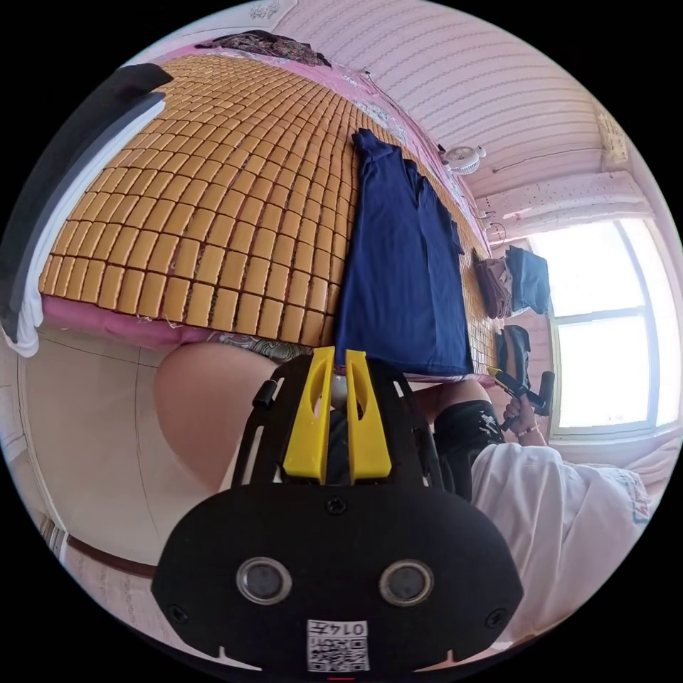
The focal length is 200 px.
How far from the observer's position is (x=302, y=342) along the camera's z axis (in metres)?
0.203

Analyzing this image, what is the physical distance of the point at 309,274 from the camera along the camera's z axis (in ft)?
0.664

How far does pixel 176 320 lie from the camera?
130 millimetres

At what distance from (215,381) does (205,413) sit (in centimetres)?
3.1

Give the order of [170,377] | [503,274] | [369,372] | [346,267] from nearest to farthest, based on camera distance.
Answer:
[369,372] → [170,377] → [346,267] → [503,274]

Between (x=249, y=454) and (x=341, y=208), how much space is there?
0.299m

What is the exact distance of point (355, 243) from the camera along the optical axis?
0.798ft

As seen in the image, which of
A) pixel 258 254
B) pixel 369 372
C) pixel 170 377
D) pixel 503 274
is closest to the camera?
pixel 369 372

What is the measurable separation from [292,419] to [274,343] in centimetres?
13.5

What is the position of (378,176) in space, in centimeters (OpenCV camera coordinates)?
(7.3, -35.3, 31.6)

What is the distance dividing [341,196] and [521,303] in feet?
2.590

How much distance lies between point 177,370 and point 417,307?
1.148 ft

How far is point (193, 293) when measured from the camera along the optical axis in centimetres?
13.7

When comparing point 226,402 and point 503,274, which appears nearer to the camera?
point 226,402

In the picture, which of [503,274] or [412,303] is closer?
[412,303]

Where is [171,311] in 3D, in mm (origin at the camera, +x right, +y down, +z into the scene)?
(-142, -31, 127)

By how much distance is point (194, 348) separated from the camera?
0.156m

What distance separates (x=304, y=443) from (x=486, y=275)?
0.878 metres

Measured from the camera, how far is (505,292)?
60.3cm

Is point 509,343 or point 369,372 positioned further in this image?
point 509,343

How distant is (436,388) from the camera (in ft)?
1.901

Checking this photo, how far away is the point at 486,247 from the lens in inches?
41.15

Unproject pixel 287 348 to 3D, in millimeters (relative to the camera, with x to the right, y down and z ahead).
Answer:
(-59, 0, 207)
